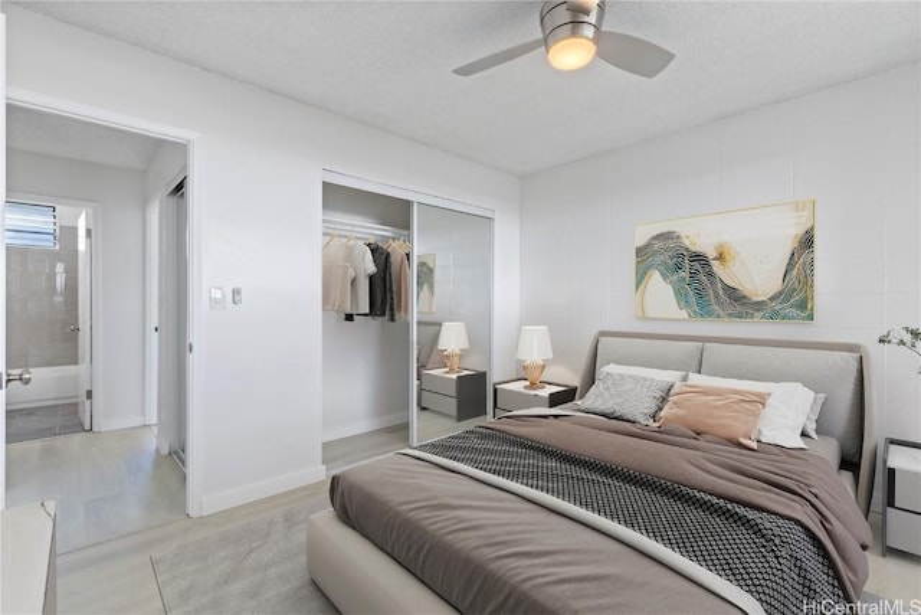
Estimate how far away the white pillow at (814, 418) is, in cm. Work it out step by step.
Endpoints: (818, 392), (809, 438)
True size ≈ 26.3 cm
Apparent size = √((818 - 809)² + (438 - 392)²) = 47 px
Focal length ≈ 440 px
Distance from the camera = focal length × true size / apparent size = 440 × 26.3 / 47 = 246.2 cm
